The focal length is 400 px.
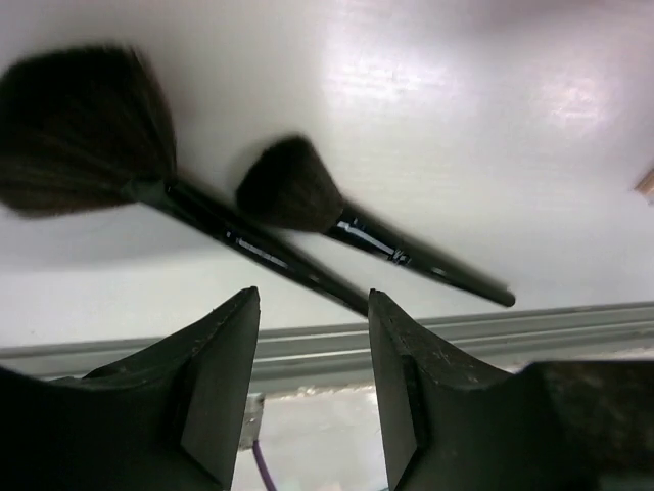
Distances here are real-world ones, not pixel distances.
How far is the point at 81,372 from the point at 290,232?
0.519ft

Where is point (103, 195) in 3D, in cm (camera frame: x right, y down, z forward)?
(-7.4, -1.6, 13.0)

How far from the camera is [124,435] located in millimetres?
55

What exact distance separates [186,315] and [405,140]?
141mm

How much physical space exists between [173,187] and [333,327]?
146 mm

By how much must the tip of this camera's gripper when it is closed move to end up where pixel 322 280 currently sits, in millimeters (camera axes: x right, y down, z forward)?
(3, -1, 51)

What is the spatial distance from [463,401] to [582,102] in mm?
156

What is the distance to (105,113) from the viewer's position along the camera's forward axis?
0.363 ft

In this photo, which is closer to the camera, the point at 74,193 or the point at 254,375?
the point at 74,193

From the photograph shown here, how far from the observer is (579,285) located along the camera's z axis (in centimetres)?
27.5

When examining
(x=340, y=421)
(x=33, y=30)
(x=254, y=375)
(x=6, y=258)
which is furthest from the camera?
(x=340, y=421)

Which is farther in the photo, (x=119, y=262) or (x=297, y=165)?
(x=119, y=262)

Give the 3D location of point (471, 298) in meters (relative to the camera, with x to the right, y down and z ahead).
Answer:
(0.090, 0.033, 0.255)

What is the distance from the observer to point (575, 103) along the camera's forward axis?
6.08 inches

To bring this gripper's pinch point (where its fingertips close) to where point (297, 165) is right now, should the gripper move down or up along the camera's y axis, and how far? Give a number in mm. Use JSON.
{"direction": "up", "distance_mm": 47}

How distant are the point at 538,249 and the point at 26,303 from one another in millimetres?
261

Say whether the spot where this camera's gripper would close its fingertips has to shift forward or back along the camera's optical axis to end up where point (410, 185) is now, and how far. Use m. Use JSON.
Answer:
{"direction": "forward", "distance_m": 0.020}

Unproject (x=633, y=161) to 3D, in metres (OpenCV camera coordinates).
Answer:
(0.143, -0.040, 0.187)

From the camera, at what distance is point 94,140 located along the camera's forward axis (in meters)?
0.12

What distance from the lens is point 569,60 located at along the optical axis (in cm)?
14.0

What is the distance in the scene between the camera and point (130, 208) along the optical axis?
15.0cm

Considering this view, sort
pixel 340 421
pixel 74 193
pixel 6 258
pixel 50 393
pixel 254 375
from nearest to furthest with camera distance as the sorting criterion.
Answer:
pixel 50 393 → pixel 74 193 → pixel 6 258 → pixel 254 375 → pixel 340 421

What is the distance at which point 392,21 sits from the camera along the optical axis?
0.12m

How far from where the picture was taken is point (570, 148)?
0.17 m

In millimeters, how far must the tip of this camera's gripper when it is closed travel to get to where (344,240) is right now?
35

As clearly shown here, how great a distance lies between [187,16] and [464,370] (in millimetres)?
110

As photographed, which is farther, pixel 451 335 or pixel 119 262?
pixel 451 335
